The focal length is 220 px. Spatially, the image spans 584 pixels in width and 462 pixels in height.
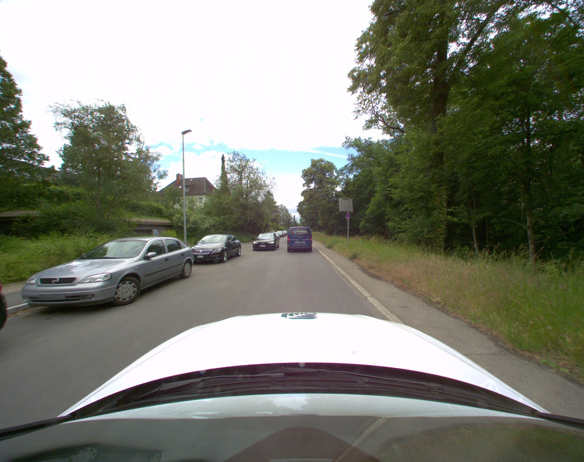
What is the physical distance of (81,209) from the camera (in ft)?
44.1

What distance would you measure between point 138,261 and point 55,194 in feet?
63.9

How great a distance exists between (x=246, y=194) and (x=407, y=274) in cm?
2638

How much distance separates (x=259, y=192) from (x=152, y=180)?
2125cm

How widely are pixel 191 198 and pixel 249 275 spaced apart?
3661 centimetres

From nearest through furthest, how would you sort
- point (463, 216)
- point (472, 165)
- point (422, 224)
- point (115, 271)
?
point (115, 271), point (422, 224), point (472, 165), point (463, 216)

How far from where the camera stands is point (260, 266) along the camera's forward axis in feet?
31.7

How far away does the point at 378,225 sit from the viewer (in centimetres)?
3218

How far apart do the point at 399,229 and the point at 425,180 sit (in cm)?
220

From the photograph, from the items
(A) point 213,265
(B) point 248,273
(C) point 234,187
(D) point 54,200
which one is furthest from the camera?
(C) point 234,187

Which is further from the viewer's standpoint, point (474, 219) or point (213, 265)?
point (474, 219)

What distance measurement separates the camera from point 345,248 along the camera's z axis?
1285 centimetres

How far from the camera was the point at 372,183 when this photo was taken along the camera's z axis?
33.6m

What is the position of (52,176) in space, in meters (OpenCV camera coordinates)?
(-14.07, -3.01, 12.60)

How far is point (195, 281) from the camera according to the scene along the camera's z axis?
6.93 meters

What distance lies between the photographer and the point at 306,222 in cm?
5495

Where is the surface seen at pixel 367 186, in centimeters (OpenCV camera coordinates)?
(1176, -701, 3594)

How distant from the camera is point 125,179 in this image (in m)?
15.6

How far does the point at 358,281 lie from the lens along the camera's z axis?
6234 millimetres

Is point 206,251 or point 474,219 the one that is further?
point 474,219

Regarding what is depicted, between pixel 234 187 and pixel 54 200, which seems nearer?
pixel 54 200

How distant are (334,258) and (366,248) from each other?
1.66m

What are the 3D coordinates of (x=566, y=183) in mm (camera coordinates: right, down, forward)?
(12128, -2017, 9792)
